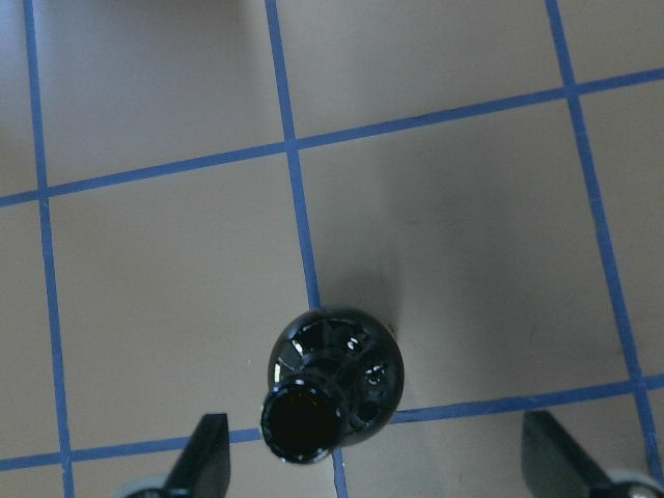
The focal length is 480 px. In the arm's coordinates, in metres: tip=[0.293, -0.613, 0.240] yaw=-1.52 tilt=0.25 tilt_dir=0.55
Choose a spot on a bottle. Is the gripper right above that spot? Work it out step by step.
Bottle: pixel (314, 407)
Going straight down, the gripper lands at: (381, 380)
Error right in the picture: about -0.022 m
Error up in the picture: about 0.002 m
Picture right, in the arm's axes = (cos(yaw), sin(yaw)) = (cos(-1.52), sin(-1.52)) = (0.051, -0.999)
Picture up, in the arm's axes = (-sin(yaw), cos(yaw)) = (0.999, 0.051)
Move = error right * picture right + error up * picture up = -0.022 * (0.051, -0.999) + 0.002 * (0.999, 0.051) = (0.001, 0.022) m
New position = tip + move = (0.293, -0.613) + (0.001, 0.022) = (0.294, -0.591) m
Distance to move = sqrt(0.001^2 + 0.022^2) = 0.022 m
Lined up (within 0.02 m)? 0.022 >= 0.02, so no
